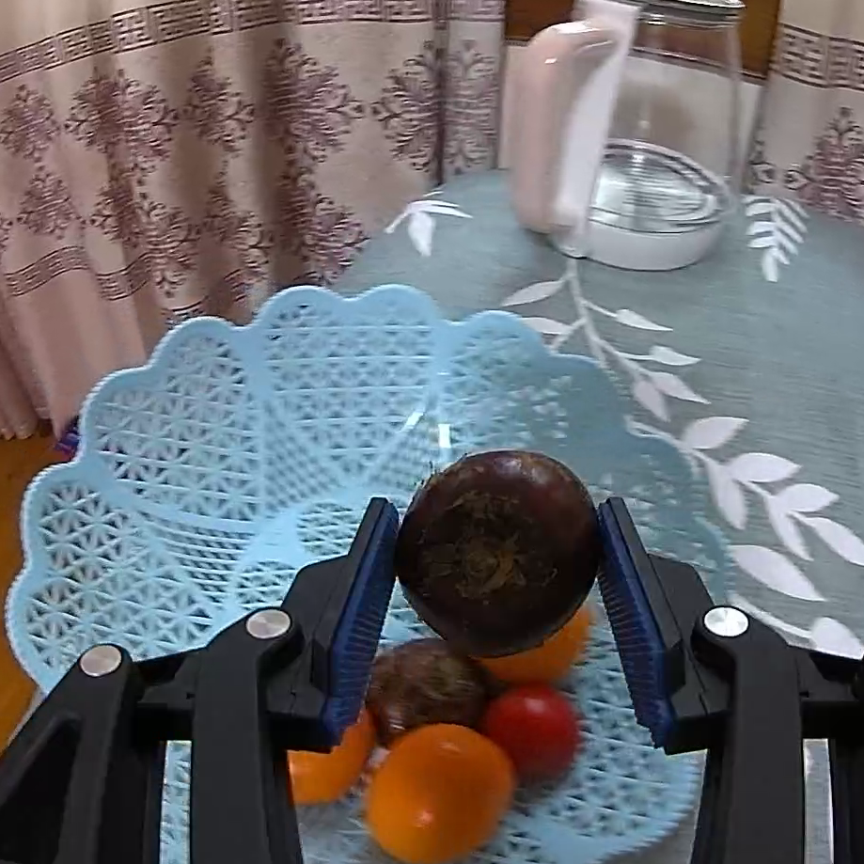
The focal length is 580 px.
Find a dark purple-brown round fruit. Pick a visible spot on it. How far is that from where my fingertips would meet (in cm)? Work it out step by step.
Where the fingertips would meet: at (491, 521), depth: about 13.1 cm
Dark purple-brown round fruit: at (489, 572), depth: about 10.8 cm
Forward = object depth - fingertip depth = 10.8 - 13.1 = -2.3 cm
Right of the fingertips: about 0.0 cm
Down from the fingertips: about 0.4 cm
Straight-line distance = sqrt(forward^2 + right^2 + down^2) = sqrt((-2.3)^2 + 0.0^2 + 0.4^2) = 2.3 cm
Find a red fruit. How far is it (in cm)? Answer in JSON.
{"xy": [531, 727], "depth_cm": 13.8}
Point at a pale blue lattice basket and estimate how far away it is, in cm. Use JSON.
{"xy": [197, 431], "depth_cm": 19.3}
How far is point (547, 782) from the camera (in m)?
0.138
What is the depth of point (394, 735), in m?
0.140
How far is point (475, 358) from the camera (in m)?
0.227
